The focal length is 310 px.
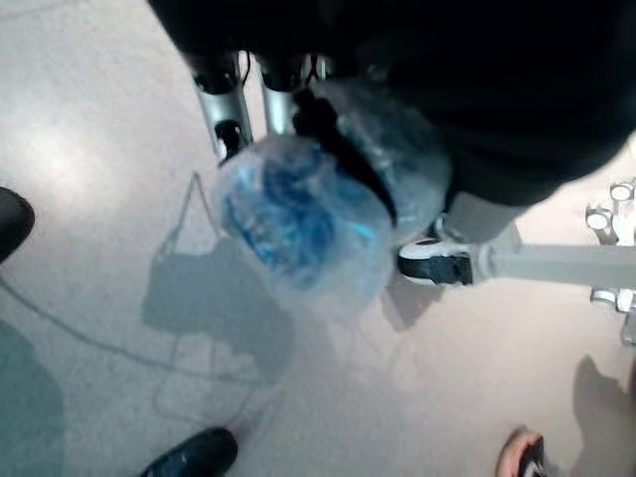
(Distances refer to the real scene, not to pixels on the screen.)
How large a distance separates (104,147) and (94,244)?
0.387 feet

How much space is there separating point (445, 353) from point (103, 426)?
574 millimetres

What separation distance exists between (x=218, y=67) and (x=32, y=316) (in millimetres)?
399

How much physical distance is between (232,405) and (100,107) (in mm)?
418

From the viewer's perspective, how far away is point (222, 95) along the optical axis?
0.118 metres

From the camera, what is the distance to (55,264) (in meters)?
0.356

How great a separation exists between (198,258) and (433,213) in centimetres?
38.8

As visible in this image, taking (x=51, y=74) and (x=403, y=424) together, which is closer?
(x=51, y=74)

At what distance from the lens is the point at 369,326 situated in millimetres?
548

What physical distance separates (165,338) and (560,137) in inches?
17.38

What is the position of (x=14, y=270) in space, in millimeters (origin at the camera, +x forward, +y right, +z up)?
(339, -339, -16)

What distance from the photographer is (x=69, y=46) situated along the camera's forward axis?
0.361 metres

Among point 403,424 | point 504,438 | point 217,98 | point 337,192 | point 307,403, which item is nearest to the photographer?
point 337,192

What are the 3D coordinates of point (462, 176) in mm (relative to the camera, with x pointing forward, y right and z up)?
(84, 37, 21)

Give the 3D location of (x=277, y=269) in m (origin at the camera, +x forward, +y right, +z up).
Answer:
(0.075, -0.011, -0.003)

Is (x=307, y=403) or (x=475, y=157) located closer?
(x=475, y=157)

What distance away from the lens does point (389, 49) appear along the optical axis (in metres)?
0.061

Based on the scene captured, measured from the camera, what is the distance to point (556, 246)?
410 mm

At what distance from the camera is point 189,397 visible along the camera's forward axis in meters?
0.412

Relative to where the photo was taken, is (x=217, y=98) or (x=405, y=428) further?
(x=405, y=428)

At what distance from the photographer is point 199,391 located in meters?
0.419

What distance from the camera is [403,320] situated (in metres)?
0.585

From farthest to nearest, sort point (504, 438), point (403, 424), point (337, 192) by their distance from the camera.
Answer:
point (504, 438) > point (403, 424) > point (337, 192)
